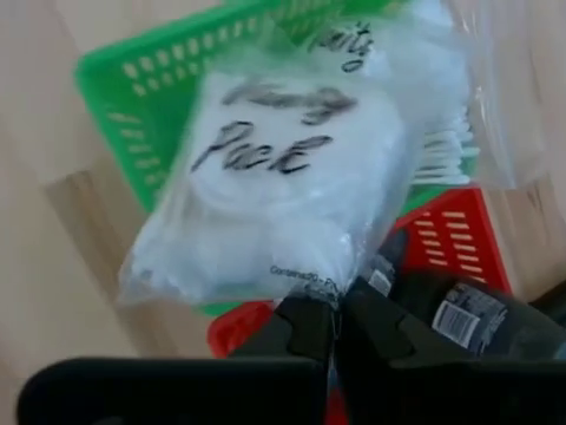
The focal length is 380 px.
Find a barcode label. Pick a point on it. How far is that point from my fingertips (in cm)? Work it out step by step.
Where the fingertips would meet: pixel (329, 280), depth ~ 10.9 cm
Barcode label: pixel (455, 324), depth ~ 18.5 cm
Forward = object depth - fingertip depth = 18.5 - 10.9 = 7.6 cm
Right of the fingertips ~ 6.9 cm
Down from the fingertips ~ 3.5 cm
Straight-line distance = sqrt(forward**2 + right**2 + down**2) = sqrt(7.6**2 + 6.9**2 + 3.5**2) = 10.8 cm
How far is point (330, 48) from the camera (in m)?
0.159
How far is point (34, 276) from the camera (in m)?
0.191
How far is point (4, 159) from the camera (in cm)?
18.2
